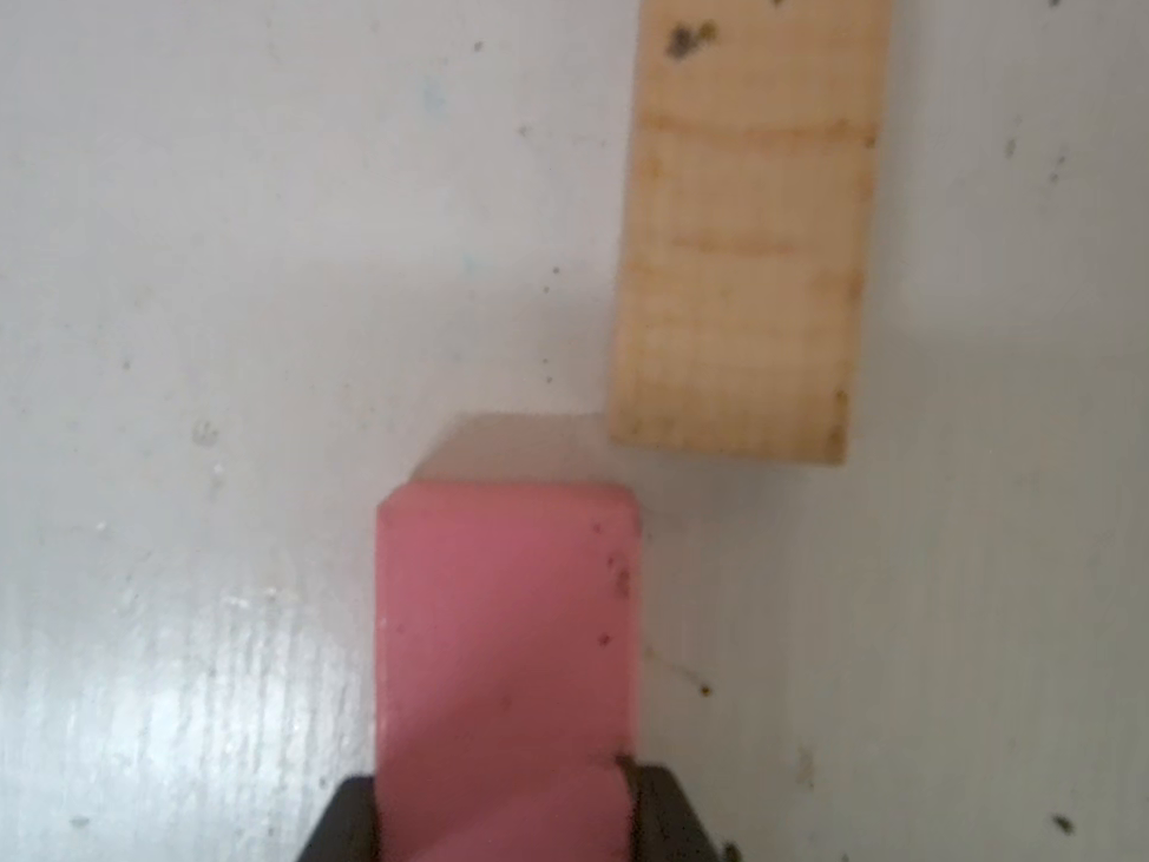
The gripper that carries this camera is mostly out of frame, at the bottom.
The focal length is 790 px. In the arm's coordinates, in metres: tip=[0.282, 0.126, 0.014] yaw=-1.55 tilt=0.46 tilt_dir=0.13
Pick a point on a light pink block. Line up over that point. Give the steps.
Light pink block: at (506, 637)
Going straight down, the gripper lands at: (491, 828)
Offset right in the picture ≈ 0.002 m
Offset up in the picture ≈ 0.025 m
Picture right, in the arm's axes = (cos(yaw), sin(yaw)) = (cos(-1.55), sin(-1.55)) = (0.021, -1.000)
Picture up, in the arm's axes = (-sin(yaw), cos(yaw)) = (1.000, 0.021)
Move = offset right × picture right + offset up × picture up = 0.002 × (0.021, -1.000) + 0.025 × (1.000, 0.021) = (0.025, -0.001) m
New position = tip + move = (0.282, 0.126) + (0.025, -0.001) = (0.307, 0.125) m
Distance to move = √(0.025² + (-0.001)²) = 0.025 m
Lined up before moving (within 0.02 m)? 0.025 ≥ 0.02, so no
